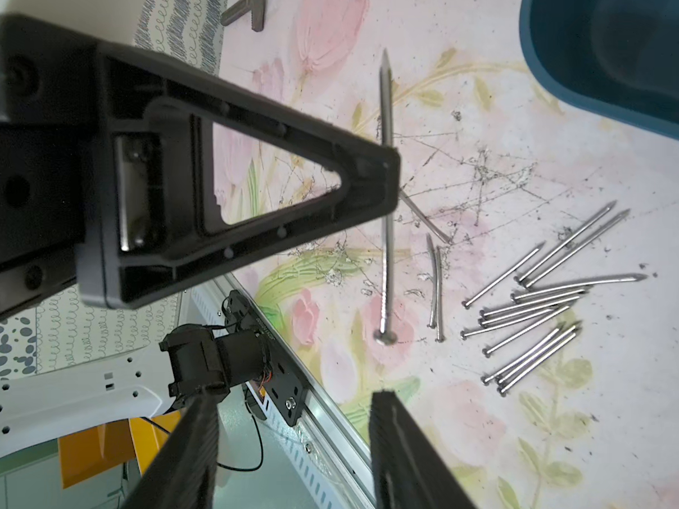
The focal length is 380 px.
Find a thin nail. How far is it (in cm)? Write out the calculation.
Location: (536, 250)
Opposite edges: (464, 306), (545, 243)
Size in pixels = √((545 - 464)² + (306 - 243)²) = 103 px
Physical size ≈ 7.3 cm
Depth = focal length × physical size / size in pixels = 380 × 7.3 / 103 = 26.9 cm
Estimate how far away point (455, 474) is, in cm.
31.3
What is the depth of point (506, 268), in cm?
27.4
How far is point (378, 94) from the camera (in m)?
0.361
